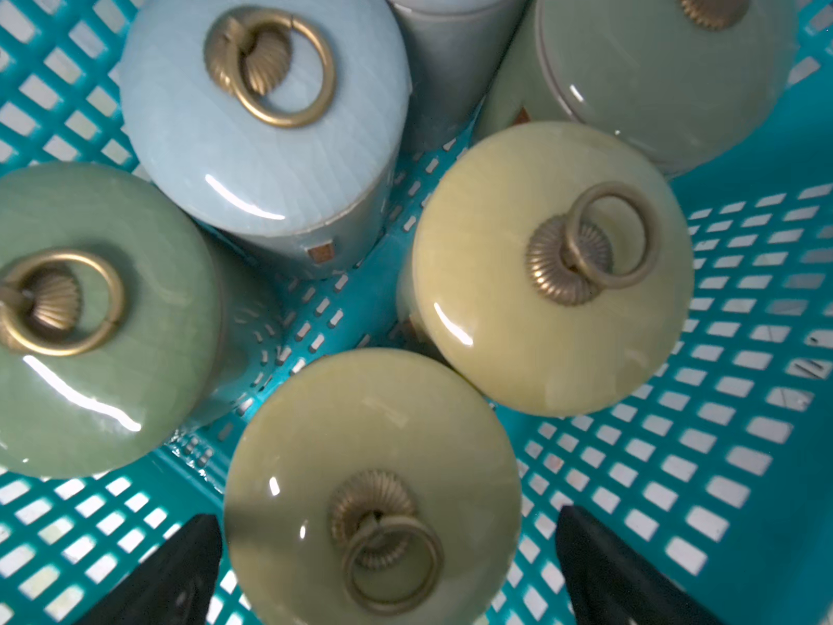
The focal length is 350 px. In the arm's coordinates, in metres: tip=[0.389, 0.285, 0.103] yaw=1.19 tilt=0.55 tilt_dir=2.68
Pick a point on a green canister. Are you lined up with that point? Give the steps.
Green canister: pixel (59, 320)
Spot straight below the gripper: (378, 520)
Gap right in the picture: about -0.075 m
Gap up in the picture: about 0.048 m
Picture right, in the arm's axes = (cos(yaw), sin(yaw)) = (cos(1.19), sin(1.19)) = (0.372, 0.928)
Picture up, in the arm's axes = (-sin(yaw), cos(yaw)) = (-0.928, 0.372)
Move = gap right * picture right + gap up * picture up = -0.075 * (0.372, 0.928) + 0.048 * (-0.928, 0.372) = (-0.072, -0.052) m
New position = tip + move = (0.389, 0.285) + (-0.072, -0.052) = (0.317, 0.233) m
Distance to move = sqrt((-0.072)^2 + (-0.052)^2) = 0.089 m
Lined up (within 0.02 m)? 0.089 >= 0.02, so no
